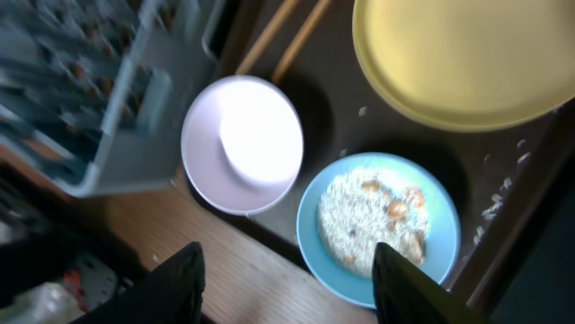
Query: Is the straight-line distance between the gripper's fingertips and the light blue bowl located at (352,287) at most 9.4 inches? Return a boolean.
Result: True
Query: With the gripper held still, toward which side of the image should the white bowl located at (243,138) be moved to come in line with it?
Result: Right.
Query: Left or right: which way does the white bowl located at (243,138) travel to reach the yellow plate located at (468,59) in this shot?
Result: Right.
